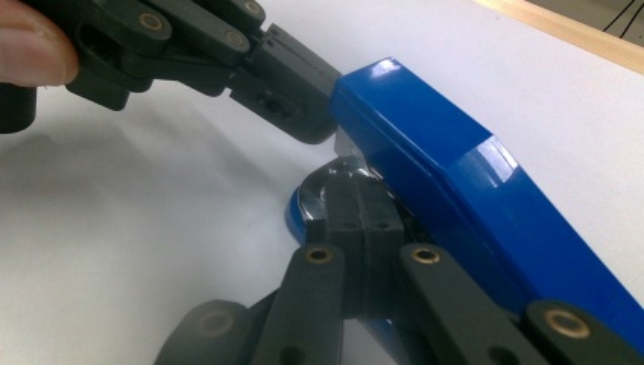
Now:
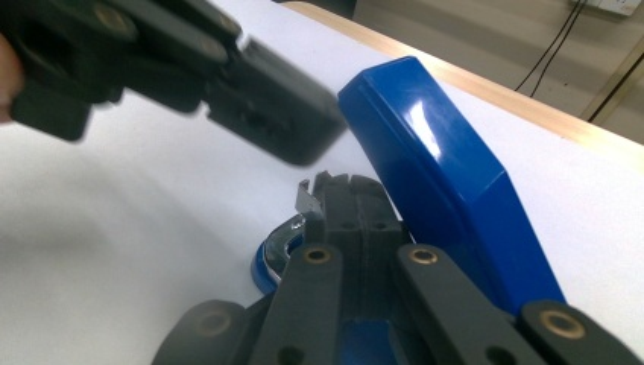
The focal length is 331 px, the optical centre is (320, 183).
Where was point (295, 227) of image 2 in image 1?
[333, 171]
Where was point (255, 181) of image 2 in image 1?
hidden
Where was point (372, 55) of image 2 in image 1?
out of view
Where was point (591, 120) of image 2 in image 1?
out of view
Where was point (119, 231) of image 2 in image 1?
[156, 169]
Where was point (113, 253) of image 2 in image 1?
[150, 189]
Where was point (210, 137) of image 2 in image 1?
hidden
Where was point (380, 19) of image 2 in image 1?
out of view
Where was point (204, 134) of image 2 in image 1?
hidden
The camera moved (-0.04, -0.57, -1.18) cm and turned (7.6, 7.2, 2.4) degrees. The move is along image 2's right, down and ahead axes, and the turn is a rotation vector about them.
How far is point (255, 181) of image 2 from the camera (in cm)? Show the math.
Same point in image 1: hidden, so can't triangulate
Depth by eye: about 17.9 cm
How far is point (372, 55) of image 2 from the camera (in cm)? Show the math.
Same point in image 1: out of view, so can't triangulate
Depth by eye: about 31.8 cm
